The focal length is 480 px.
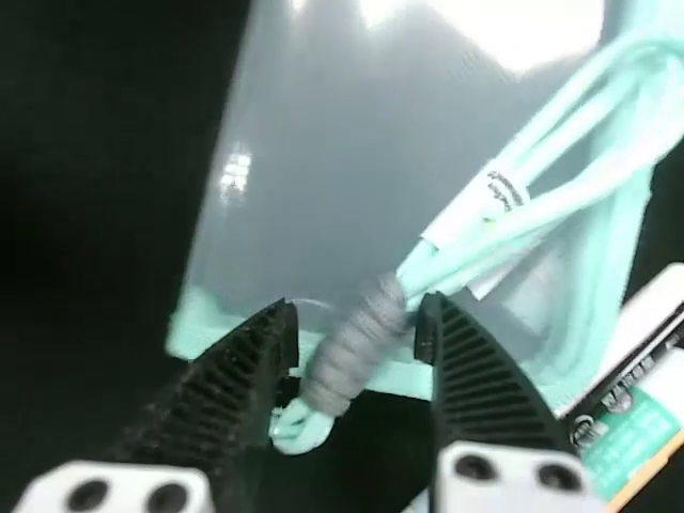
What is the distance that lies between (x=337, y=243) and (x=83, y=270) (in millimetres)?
78

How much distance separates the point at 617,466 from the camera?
154mm

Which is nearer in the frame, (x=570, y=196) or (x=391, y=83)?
(x=570, y=196)

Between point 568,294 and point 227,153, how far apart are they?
12.1 cm

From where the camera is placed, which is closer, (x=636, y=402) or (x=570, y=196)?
(x=570, y=196)

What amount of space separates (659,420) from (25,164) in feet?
0.70

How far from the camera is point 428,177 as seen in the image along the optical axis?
0.533 feet

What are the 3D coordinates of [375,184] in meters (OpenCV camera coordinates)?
(0.013, -0.021, 0.160)

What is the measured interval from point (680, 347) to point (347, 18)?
0.514 ft

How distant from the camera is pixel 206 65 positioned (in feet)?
0.50

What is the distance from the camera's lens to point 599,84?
0.15 meters

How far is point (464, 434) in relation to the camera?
0.09 meters

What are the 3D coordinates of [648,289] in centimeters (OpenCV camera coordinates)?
(10.6, 1.4, 16.6)

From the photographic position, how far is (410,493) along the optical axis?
6.41 inches

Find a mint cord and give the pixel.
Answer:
[534, 182]

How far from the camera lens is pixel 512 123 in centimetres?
16.6

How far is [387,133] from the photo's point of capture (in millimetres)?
161
